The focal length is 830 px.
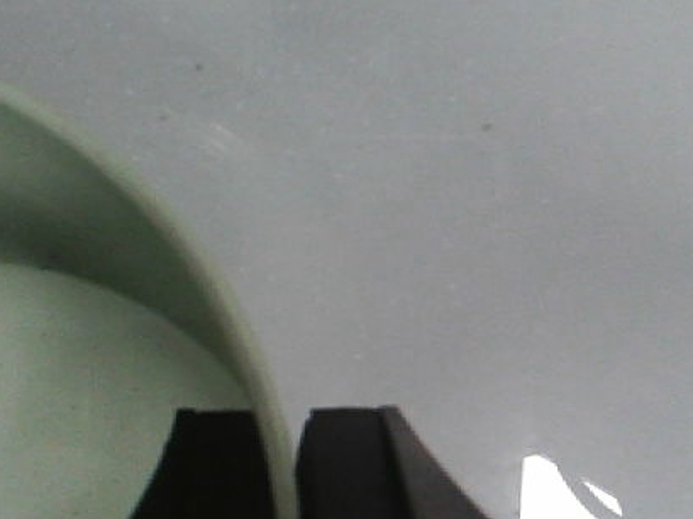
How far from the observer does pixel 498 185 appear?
162 mm

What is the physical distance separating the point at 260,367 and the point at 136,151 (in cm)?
5.0

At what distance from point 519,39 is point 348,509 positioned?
101mm

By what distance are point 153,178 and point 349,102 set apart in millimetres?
42

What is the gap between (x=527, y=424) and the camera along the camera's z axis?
0.544ft

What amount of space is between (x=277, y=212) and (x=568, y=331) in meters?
0.060

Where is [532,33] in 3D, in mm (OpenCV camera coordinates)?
(34, -42, 159)

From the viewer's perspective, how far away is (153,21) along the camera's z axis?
0.163 metres

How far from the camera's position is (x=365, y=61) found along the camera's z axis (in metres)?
0.161

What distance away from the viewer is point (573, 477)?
0.546ft

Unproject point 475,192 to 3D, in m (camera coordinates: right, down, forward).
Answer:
(0.024, -0.013, 0.162)

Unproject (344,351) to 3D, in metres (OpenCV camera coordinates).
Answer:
(0.000, 0.018, 0.167)

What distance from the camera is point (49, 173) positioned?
0.143 meters

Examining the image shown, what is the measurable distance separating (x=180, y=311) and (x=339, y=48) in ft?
0.196

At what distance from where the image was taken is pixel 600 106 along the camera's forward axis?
160 millimetres

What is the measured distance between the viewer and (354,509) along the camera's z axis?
0.303 ft

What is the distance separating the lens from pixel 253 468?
0.315 ft
